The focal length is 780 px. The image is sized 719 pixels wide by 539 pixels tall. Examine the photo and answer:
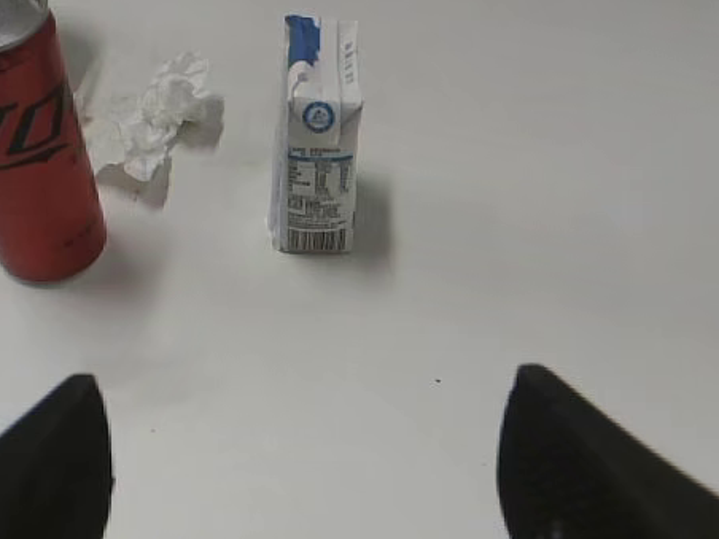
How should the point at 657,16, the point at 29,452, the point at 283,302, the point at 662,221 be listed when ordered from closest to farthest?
the point at 29,452 → the point at 283,302 → the point at 662,221 → the point at 657,16

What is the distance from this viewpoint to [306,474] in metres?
0.335

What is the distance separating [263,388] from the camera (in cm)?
35.9

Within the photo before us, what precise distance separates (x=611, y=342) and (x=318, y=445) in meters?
0.157

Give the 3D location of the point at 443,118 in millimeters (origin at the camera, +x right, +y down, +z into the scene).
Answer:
(52, -95, 492)

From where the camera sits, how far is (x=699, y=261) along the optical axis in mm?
436

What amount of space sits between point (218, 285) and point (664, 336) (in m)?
0.225

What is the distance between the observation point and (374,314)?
39.2cm

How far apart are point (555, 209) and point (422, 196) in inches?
2.99

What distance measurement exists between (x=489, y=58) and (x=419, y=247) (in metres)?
0.181

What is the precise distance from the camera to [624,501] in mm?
84

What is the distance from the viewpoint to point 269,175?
447 millimetres

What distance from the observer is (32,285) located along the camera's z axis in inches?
15.02

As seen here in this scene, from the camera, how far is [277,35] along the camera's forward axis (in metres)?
0.531

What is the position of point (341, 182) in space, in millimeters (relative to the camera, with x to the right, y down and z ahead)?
(-9, -41, 368)

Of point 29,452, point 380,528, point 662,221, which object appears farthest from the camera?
point 662,221

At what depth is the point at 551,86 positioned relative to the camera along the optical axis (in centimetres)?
52.2

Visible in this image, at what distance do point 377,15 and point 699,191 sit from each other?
0.245 metres

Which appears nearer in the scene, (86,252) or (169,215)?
(86,252)

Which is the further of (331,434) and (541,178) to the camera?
(541,178)

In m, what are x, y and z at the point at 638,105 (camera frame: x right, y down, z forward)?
(0.180, -0.106, 0.518)

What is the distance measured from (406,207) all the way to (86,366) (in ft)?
0.630

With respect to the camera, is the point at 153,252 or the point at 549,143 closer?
the point at 153,252
